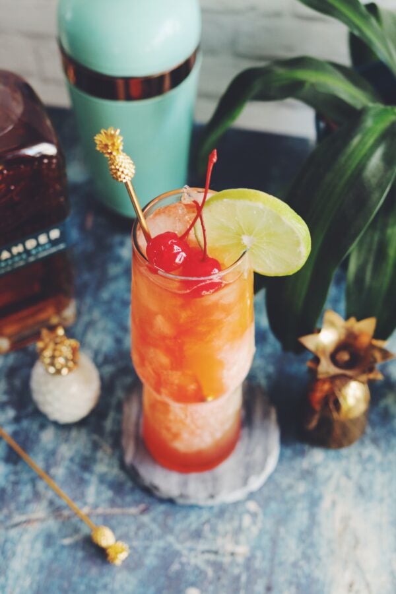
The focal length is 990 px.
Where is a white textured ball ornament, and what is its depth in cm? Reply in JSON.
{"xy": [66, 391], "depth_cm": 62.8}
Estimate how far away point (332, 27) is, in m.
0.79
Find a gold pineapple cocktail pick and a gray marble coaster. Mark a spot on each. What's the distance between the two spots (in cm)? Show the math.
Gold pineapple cocktail pick: at (121, 167), depth ≈ 48.7 cm
Gray marble coaster: at (222, 476), depth ≈ 62.6 cm
Offset in the image plane ≈ 18.5 cm
Depth offset = 62.6 - 48.7 = 13.9 cm
Total distance = sqrt(offset in the image plane^2 + depth offset^2) = sqrt(18.5^2 + 13.9^2) = 23.1 cm
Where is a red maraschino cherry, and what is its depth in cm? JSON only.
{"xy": [176, 245], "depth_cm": 50.3}
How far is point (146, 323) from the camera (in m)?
0.55
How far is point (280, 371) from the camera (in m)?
0.68
